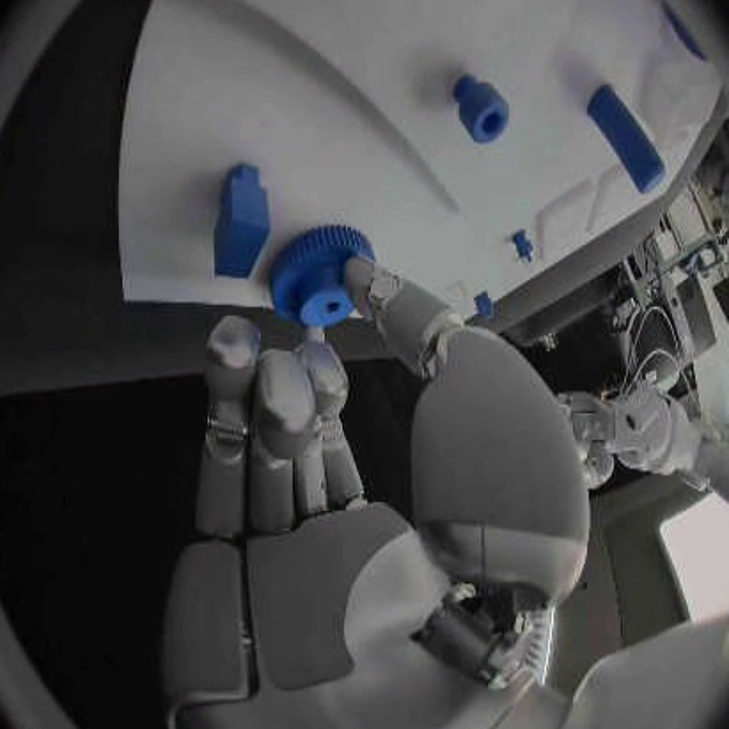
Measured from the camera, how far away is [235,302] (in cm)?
12.7

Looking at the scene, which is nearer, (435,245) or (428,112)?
(428,112)

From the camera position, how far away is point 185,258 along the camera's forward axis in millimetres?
85

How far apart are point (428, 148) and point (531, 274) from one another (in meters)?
0.285

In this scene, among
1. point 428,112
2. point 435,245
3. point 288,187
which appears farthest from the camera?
point 435,245

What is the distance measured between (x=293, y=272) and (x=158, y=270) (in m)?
0.065

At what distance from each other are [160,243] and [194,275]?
2.4 centimetres

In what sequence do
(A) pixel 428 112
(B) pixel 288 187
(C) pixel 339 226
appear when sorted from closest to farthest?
(A) pixel 428 112
(B) pixel 288 187
(C) pixel 339 226

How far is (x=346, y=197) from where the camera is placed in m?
0.095

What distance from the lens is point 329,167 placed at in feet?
0.259

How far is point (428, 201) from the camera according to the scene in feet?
0.366

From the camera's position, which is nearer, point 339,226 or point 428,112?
point 428,112

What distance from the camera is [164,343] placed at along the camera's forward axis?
0.134 m

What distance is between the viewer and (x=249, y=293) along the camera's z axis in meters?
0.127

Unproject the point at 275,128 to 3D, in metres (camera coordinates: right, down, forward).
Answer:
(-0.028, -0.060, 0.059)

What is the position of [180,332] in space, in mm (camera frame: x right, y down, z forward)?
(-124, -18, 134)

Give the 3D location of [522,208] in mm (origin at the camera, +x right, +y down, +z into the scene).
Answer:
(111, -89, 134)

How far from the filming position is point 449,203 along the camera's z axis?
11.7cm

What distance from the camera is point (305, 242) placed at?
105 mm

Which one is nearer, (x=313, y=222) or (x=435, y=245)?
(x=313, y=222)

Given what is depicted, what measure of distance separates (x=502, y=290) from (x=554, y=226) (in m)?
0.138

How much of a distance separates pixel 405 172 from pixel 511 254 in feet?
0.536

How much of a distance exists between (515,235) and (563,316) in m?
1.475
